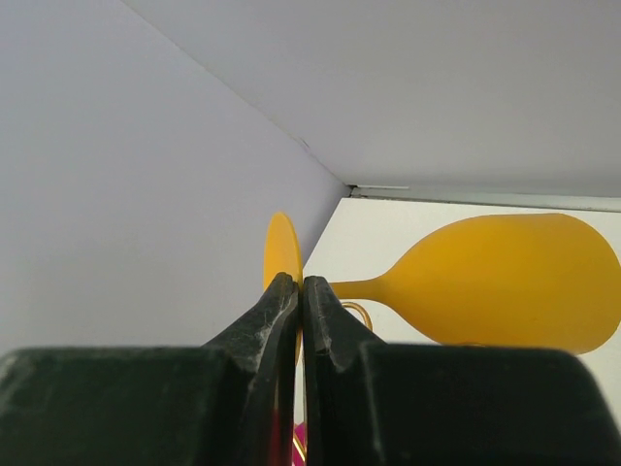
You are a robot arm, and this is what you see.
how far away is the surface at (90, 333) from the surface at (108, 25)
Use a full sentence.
Measured point to point, the surface at (108, 25) and the surface at (90, 333) are 56.0 centimeters apart.

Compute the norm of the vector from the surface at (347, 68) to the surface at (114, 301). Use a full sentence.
The surface at (114, 301) lies at a distance from the surface at (347, 68) of about 59.7 centimeters.

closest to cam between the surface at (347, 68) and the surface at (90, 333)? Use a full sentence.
Of the surface at (347, 68) and the surface at (90, 333), nearest the camera position is the surface at (347, 68).

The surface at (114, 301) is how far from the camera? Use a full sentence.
The surface at (114, 301) has a depth from the camera of 73.0 centimeters.

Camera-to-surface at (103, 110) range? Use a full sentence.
The surface at (103, 110) is at a depth of 67.6 centimeters.

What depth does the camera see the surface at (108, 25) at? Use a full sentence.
From the viewpoint of this photo, the surface at (108, 25) is 66.3 centimeters away.

